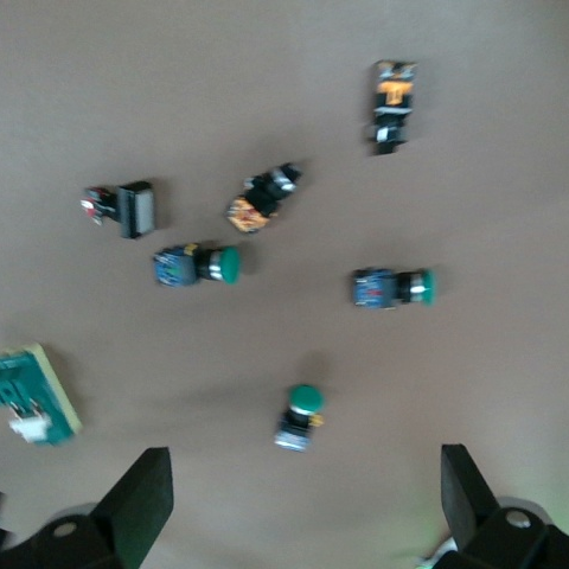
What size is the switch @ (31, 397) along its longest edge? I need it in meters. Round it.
0.12
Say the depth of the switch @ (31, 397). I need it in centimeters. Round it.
50
